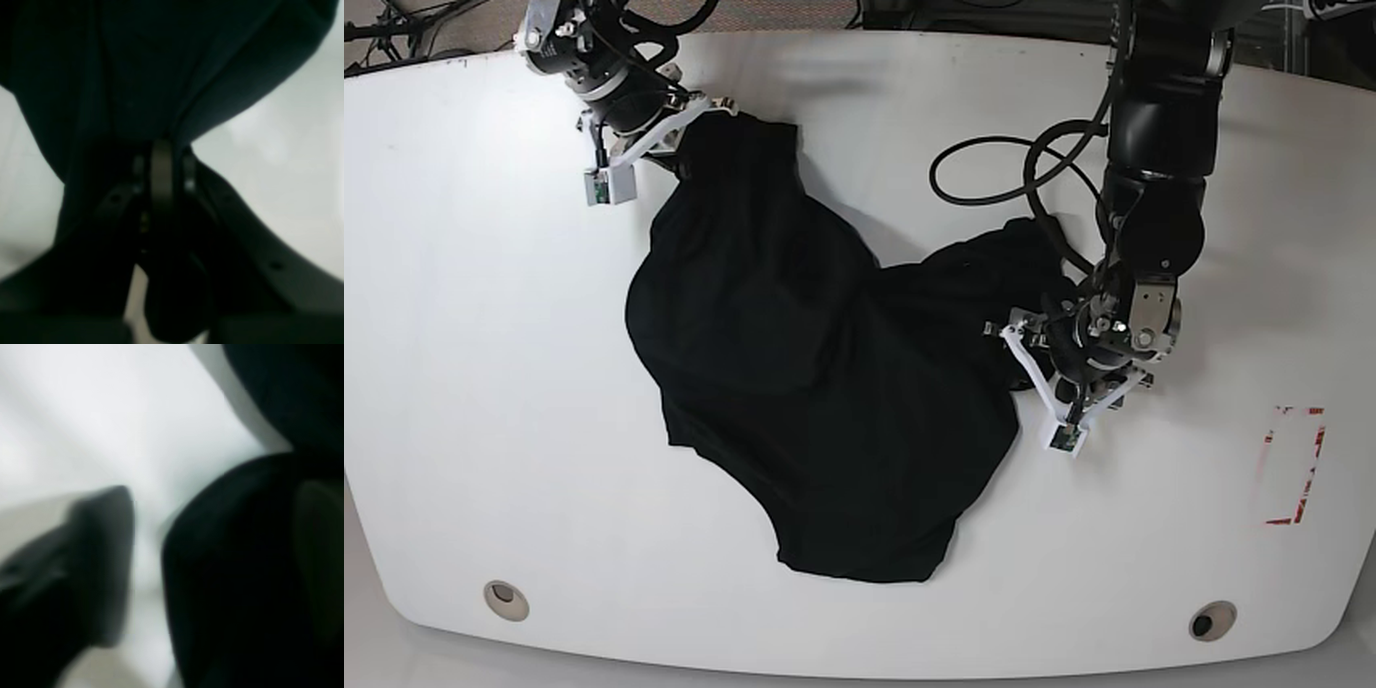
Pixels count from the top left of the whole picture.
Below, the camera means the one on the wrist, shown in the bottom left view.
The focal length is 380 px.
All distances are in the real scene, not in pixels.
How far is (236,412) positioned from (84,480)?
0.163ft

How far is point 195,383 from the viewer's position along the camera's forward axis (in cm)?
11.4

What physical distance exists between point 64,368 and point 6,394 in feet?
0.06

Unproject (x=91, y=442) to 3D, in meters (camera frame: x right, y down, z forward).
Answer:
(-0.023, -0.022, 0.118)

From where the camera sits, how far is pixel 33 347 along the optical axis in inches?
4.77

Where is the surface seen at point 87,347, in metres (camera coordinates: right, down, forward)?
(-0.024, -0.049, 0.119)

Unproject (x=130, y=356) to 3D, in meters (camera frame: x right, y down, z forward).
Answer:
(-0.012, -0.047, 0.117)

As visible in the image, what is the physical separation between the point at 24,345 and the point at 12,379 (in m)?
0.01

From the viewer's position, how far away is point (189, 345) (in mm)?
114

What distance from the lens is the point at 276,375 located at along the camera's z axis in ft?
0.31

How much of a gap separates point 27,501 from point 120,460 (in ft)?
0.10

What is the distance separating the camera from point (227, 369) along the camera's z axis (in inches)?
4.42

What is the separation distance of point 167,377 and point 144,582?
0.06 meters

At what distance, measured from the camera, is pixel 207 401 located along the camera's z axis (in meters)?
0.11

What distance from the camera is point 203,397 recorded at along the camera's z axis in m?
0.11

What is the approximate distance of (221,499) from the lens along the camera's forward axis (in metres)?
0.10

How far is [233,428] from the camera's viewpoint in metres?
0.11

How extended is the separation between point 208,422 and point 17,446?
0.189 feet
